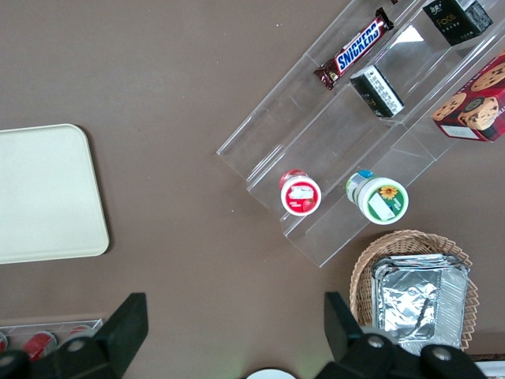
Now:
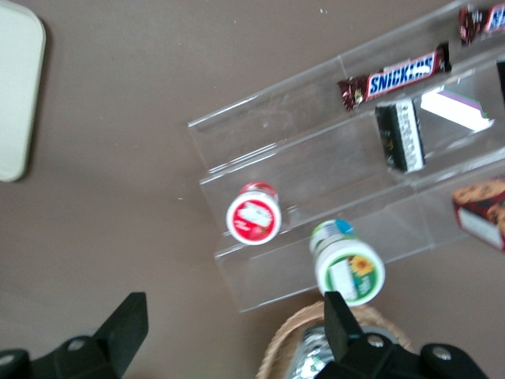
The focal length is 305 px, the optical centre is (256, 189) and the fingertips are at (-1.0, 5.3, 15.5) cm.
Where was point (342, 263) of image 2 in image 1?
[375, 196]
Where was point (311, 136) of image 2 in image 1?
[313, 121]
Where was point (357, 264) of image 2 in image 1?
[385, 192]
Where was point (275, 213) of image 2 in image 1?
[314, 185]
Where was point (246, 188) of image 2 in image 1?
[283, 179]
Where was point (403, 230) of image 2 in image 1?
[410, 158]
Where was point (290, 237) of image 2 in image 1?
[331, 200]
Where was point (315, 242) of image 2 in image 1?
[351, 193]
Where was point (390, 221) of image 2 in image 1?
[397, 155]
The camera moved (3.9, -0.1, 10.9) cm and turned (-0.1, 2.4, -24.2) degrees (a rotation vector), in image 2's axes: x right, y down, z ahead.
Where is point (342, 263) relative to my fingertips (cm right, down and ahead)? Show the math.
In image 1: (375, 196)
Lens distortion: small
Without the rotation = (375, 196) rotated by (0.1, -2.4, 24.2) degrees = (348, 240)
Shift in y = 240 - 263 = -23 px
Pixels from centre = 240 - 189 = 51 px
Depth = (focal length * move down - pixels from centre * move ahead) / shift = (305 * (-0.1) - 51 * 10.9) / (-23) = (-30.5 - 555.9) / (-23) = -586.4 / (-23) = 25.5 cm
Right of the camera = (x - centre x) * depth / focal length = (342 - 256) * 25.5 / 305 = 7.2 cm
Down from the camera = (y - centre y) * depth / focal length = (263 - 189) * 25.5 / 305 = 6.2 cm
From the fingertips = (right, down, depth) - fingertips = (7.2, 6.2, 25.5) - (-1.0, 5.3, 15.5) = (8.2, 0.9, 10.0) cm
Would the fingertips close on that exact spot? no
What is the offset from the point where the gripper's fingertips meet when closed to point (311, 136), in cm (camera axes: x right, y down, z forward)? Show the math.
In image 1: (313, 121)
Lens distortion: small
Without the rotation = (313, 121) rotated by (0.1, -2.4, 24.2) degrees = (323, 148)
Shift in x = 323 - 311 = 12 px
Pixels from centre = 323 - 256 = 67 px
Depth = (focal length * move right - pixels from centre * move ahead) / shift = (305 * 3.9 - 67 * 10.9) / 12 = (1189.5 - 730.3) / 12 = 459.2 / 12 = 38.3 cm
Right of the camera = (x - centre x) * depth / focal length = (311 - 256) * 38.3 / 305 = 6.9 cm
Down from the camera = (y - centre y) * depth / focal length = (136 - 189) * 38.3 / 305 = -6.7 cm
From the fingertips = (right, down, depth) - fingertips = (6.9, -6.7, 38.3) - (-1.0, 5.3, 15.5) = (7.9, -12.0, 22.8) cm
Would the fingertips close on that exact spot? no
